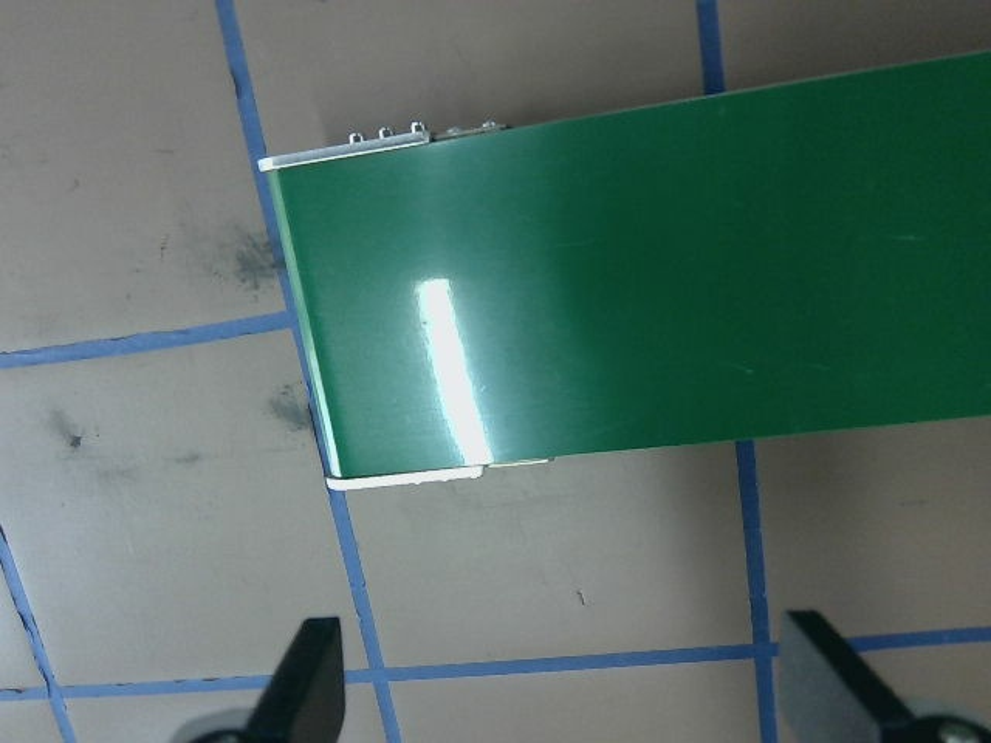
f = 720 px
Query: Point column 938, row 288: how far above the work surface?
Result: 2.6in
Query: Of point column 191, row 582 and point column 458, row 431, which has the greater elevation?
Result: point column 458, row 431
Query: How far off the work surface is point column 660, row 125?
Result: 2.6in
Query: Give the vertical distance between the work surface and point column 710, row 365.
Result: 2.7in
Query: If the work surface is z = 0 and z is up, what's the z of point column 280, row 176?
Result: 2.7in
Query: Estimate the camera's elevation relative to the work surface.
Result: 15.2in
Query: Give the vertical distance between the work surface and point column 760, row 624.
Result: 0.0in
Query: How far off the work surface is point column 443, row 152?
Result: 2.7in
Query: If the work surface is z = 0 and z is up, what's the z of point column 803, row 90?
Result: 2.6in
